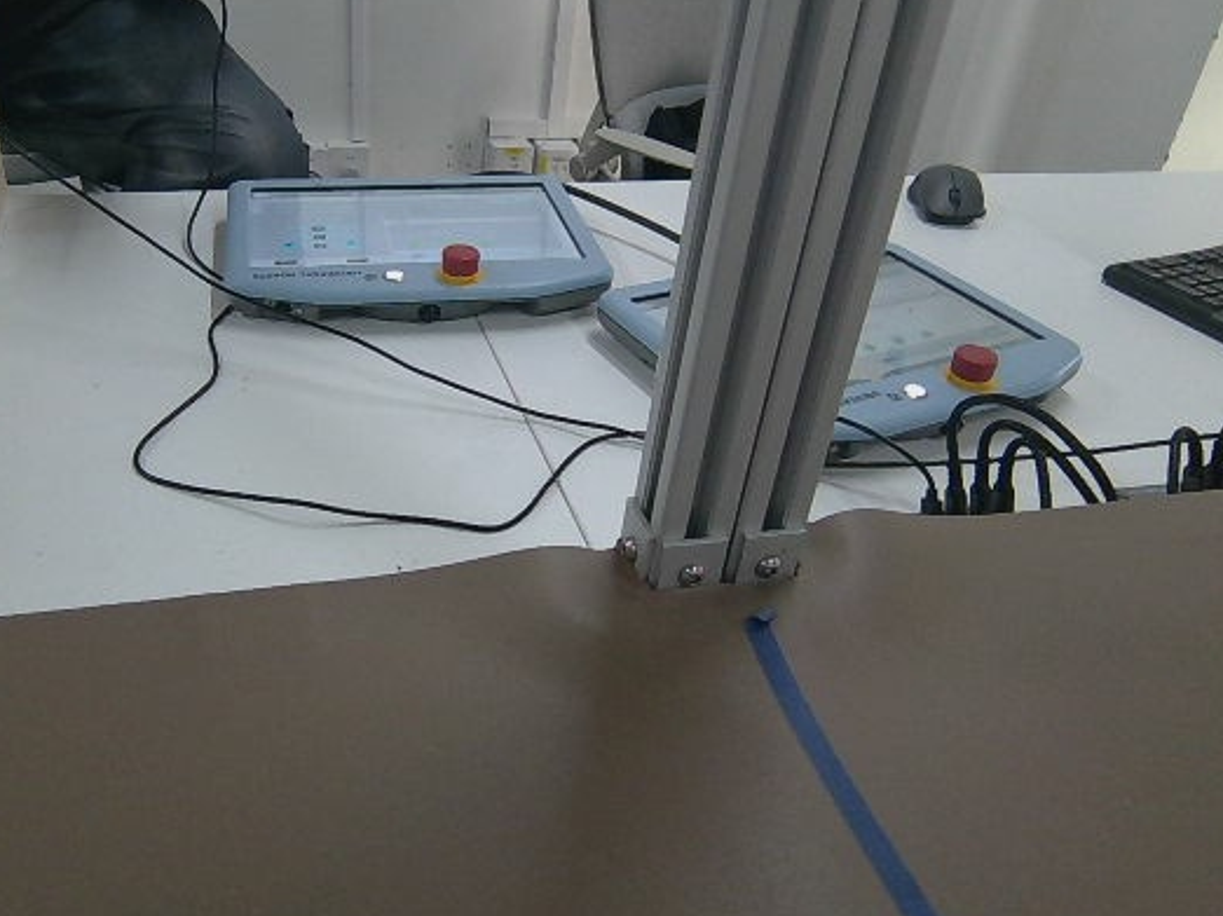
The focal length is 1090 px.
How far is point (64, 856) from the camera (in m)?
0.31
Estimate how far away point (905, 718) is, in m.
0.38
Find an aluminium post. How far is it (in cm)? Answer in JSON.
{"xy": [753, 226], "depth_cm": 35.1}
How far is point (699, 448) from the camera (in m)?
0.39
